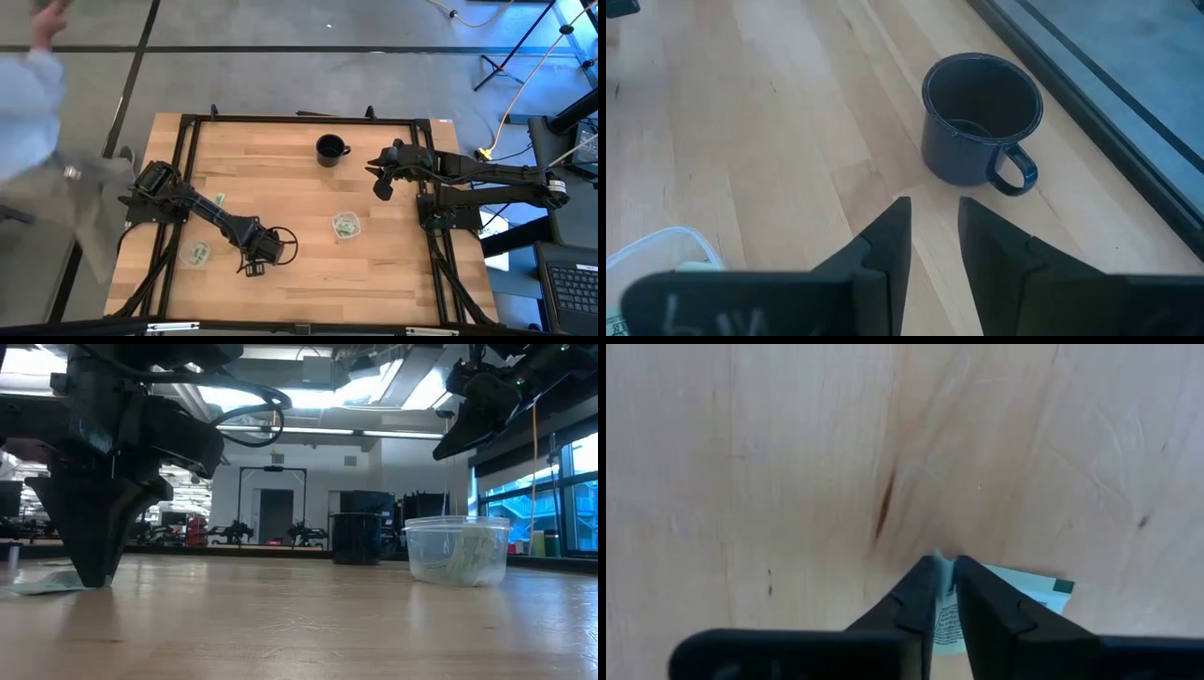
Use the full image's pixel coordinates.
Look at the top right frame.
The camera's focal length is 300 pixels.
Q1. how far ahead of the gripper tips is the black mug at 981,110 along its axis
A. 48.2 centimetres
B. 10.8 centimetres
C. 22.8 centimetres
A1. C

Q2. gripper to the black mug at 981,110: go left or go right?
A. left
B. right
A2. B

